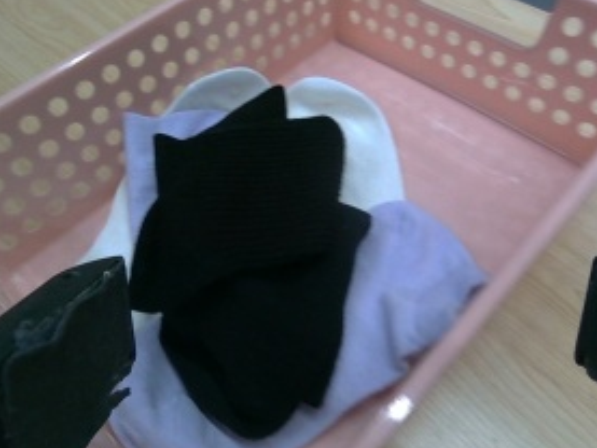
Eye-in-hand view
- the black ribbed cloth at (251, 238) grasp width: 91 mm
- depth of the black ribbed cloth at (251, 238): 201 mm
